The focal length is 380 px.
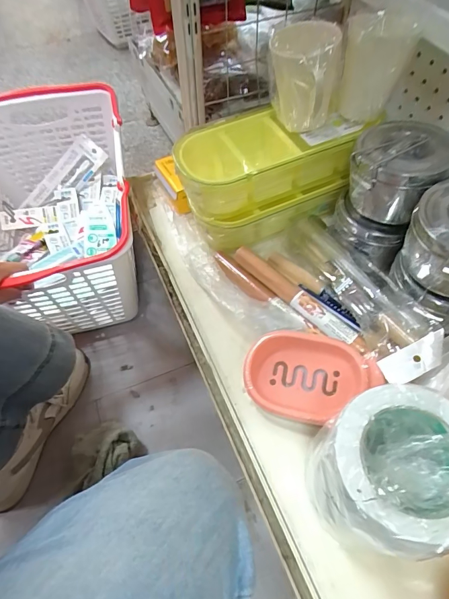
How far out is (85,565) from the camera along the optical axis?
282mm

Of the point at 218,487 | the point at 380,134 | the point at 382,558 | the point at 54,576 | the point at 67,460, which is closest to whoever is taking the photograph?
the point at 54,576

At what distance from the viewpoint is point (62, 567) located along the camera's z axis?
0.28 meters

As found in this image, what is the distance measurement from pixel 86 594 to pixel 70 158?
0.73 meters

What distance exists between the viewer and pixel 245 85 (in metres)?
0.74

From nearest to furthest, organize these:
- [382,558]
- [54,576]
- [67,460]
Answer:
1. [54,576]
2. [382,558]
3. [67,460]

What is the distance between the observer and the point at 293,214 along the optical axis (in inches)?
22.45

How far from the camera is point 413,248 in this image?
17.33 inches

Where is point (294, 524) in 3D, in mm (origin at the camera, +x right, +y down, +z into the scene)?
(74, 237, 399)

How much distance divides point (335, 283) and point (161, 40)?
61.6cm

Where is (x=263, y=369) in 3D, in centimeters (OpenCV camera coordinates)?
(4.9, 8.9, 47.9)

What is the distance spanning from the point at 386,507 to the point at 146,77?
40.49 inches

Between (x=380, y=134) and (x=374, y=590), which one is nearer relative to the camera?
(x=374, y=590)

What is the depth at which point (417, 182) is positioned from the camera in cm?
43.6

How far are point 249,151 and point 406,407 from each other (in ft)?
1.33

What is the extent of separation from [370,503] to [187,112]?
2.379 ft

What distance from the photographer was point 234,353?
50.4 centimetres

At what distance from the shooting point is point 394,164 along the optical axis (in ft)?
1.45

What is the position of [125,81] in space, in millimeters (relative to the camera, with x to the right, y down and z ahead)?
(-302, -664, 1153)

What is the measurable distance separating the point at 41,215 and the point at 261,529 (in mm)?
703

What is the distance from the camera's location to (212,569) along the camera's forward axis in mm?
306

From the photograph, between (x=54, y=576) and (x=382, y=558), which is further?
(x=382, y=558)

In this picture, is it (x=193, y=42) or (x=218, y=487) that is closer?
(x=218, y=487)
